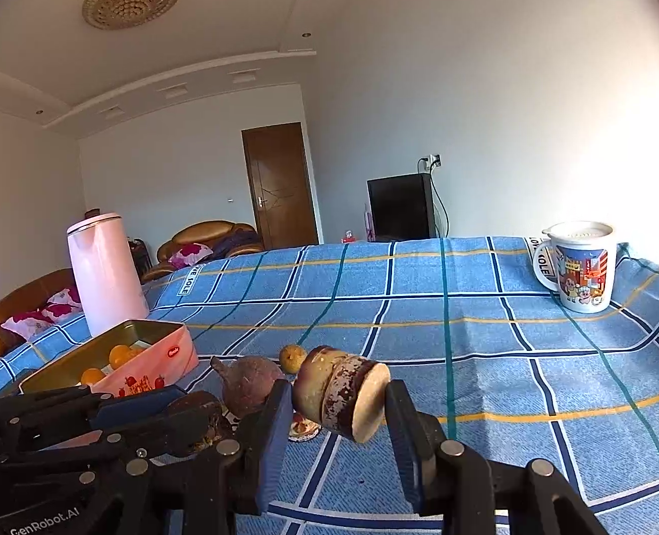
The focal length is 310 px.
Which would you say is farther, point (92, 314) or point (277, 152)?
point (277, 152)

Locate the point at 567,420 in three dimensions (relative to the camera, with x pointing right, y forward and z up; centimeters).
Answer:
(16.1, 14.3, -9.6)

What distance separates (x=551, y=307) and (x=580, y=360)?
0.12m

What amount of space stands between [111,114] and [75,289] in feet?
8.23

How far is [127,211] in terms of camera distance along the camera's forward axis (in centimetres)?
372.5

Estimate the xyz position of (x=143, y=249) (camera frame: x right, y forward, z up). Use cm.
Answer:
(-254.3, 371.6, 31.7)

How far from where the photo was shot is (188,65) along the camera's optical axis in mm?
2866

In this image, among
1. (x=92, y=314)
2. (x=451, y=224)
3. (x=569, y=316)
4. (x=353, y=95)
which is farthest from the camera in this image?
(x=353, y=95)

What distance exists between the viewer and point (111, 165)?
352.2cm

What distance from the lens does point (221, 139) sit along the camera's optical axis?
13.139 feet

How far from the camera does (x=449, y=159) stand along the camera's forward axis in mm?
1551

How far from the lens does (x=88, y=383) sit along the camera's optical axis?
240 mm

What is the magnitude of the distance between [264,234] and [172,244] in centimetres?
136.7

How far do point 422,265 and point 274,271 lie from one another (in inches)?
9.43

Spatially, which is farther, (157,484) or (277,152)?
(277,152)

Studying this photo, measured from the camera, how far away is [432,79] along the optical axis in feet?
4.81

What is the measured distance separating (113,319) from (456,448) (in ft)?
1.90

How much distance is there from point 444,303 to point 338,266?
0.590 ft

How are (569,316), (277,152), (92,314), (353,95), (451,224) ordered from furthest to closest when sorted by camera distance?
(277,152) > (353,95) > (451,224) > (92,314) > (569,316)

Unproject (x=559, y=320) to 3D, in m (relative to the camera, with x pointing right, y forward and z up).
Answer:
(0.257, 0.274, -0.050)

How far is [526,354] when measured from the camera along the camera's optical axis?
225 millimetres

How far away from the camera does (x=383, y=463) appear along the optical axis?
0.501ft

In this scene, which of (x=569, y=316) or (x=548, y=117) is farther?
(x=548, y=117)
